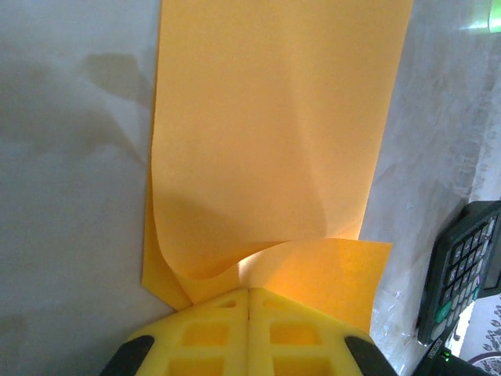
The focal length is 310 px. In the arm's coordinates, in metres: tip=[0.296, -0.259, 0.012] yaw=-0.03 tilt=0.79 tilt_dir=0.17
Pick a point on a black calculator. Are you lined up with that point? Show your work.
Black calculator: at (465, 247)
Where the gripper would land if it went straight down: (245, 301)
Offset right in the image ≈ 0.237 m
Offset up in the image ≈ -0.061 m (as if seen from straight overhead; perspective puts the point's pixel above the landing spot)
Image right, in the arm's axes = (cos(yaw), sin(yaw)) = (cos(-0.03), sin(-0.03)) = (1.000, -0.030)
Image up, in the arm's axes = (-sin(yaw), cos(yaw)) = (0.030, 1.000)
Move = offset right × image right + offset up × image up = 0.237 × (1.000, -0.030) + (-0.061) × (0.030, 1.000) = (0.235, -0.068) m
Target = tip + move = (0.296, -0.259) + (0.235, -0.068) = (0.531, -0.327) m
Distance to move = √(0.235² + (-0.068)²) = 0.245 m
Lined up (within 0.02 m)? 0.245 ≥ 0.02, so no
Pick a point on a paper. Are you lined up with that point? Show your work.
Paper: at (274, 88)
Where the gripper would land if it went straight down: (245, 301)
Offset right in the image ≈ 0.008 m
Offset up in the image ≈ 0.062 m
Image right, in the arm's axes = (cos(yaw), sin(yaw)) = (cos(-0.03), sin(-0.03)) = (1.000, -0.030)
Image up, in the arm's axes = (-sin(yaw), cos(yaw)) = (0.030, 1.000)
Move = offset right × image right + offset up × image up = 0.008 × (1.000, -0.030) + 0.062 × (0.030, 1.000) = (0.010, 0.062) m
Target = tip + move = (0.296, -0.259) + (0.010, 0.062) = (0.306, -0.197) m
Distance to move = √(0.010² + 0.062²) = 0.063 m
Lined up (within 0.02 m)? 0.063 ≥ 0.02, so no
